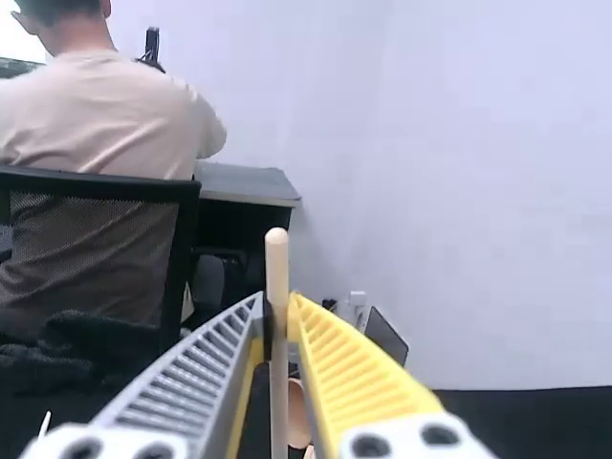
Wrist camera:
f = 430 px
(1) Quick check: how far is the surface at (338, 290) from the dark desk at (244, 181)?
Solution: Around 2.1 feet.
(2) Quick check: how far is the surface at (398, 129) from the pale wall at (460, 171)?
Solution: Around 1.1 feet.
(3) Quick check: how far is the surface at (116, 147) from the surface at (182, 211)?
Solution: Around 0.4 feet.
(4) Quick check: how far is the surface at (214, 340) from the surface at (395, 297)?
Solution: Around 4.2 feet.
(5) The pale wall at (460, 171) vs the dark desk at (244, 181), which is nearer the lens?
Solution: The pale wall.
